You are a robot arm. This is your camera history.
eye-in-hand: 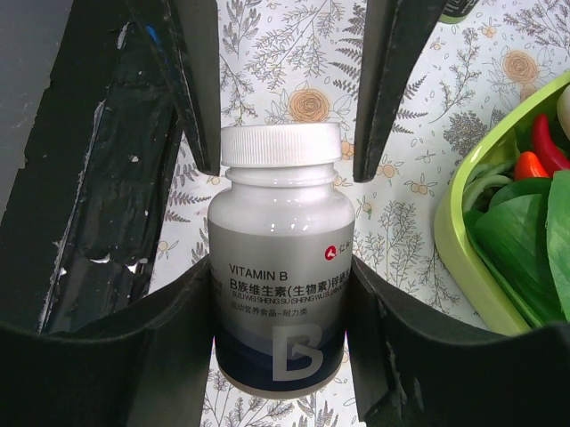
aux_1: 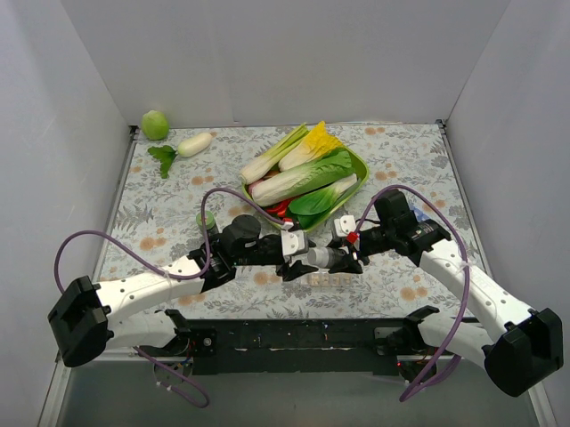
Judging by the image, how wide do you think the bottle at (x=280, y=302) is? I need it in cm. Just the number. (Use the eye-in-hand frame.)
4.7
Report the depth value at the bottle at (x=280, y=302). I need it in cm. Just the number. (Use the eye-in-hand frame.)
10.5
